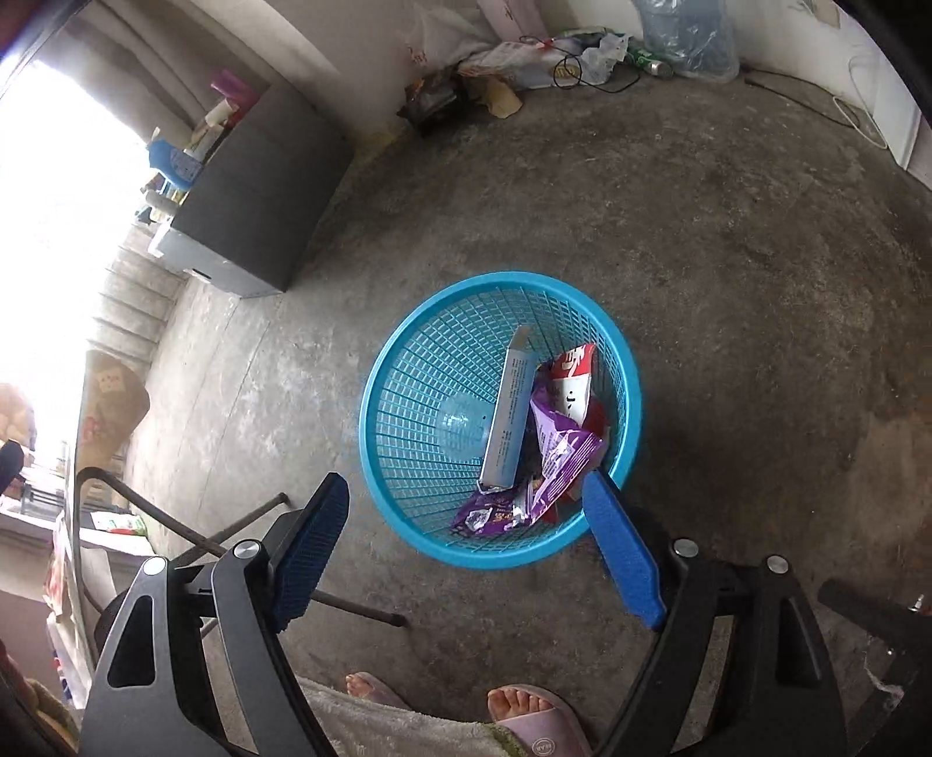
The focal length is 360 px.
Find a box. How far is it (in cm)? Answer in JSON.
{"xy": [507, 419], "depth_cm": 31.4}
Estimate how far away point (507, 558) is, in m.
0.232
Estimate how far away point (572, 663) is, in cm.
34.6
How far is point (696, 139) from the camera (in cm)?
45.6
